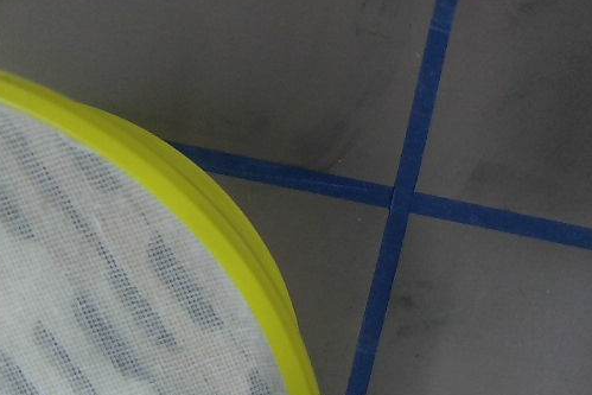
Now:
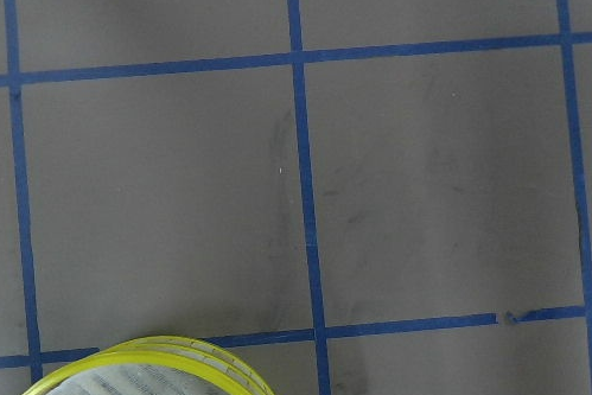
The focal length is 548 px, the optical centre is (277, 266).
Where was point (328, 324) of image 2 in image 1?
[420, 187]
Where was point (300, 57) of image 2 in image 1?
out of view
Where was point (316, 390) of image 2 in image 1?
[363, 298]
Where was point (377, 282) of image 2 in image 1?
[530, 139]
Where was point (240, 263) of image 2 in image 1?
[297, 24]
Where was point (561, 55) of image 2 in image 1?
out of view
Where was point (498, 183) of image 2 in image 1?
out of view
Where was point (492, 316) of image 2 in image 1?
out of view
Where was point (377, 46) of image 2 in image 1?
out of view
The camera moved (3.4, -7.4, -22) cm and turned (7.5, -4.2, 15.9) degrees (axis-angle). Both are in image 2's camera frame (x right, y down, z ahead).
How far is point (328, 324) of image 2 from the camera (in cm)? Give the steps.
In image 1: (420, 187)
Lens distortion: small
Without the rotation = (420, 187) rotated by (-7.5, 4.2, -15.9) degrees = (443, 216)
Disparity in x = 443 - 328 = 115 px
Pixels from centre = 443 - 277 = 166 px
Depth = (focal length * move right - pixels from centre * move ahead) / disparity = (548 * 3.4 - 166 * (-22)) / 115 = (1863.2 - (-3652)) / 115 = 5515.2 / 115 = 48.0 cm
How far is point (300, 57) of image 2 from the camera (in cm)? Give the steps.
In image 1: out of view, so can't triangulate
Depth by eye ~ 47.4 cm
